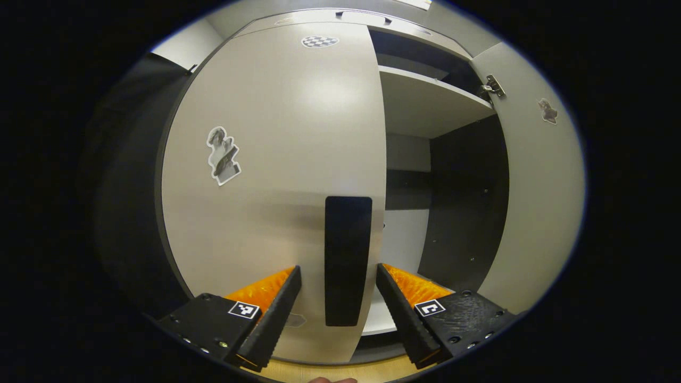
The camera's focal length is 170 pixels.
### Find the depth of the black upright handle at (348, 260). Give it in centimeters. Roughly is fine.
Estimated at 13 cm.

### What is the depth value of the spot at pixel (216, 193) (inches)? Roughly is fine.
I'd say 5 in.

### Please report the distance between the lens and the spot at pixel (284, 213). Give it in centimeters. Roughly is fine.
13 cm.

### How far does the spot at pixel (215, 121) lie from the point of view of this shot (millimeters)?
Approximately 121 mm.

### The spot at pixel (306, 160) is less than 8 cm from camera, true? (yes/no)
No

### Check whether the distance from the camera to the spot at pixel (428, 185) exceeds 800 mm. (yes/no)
No

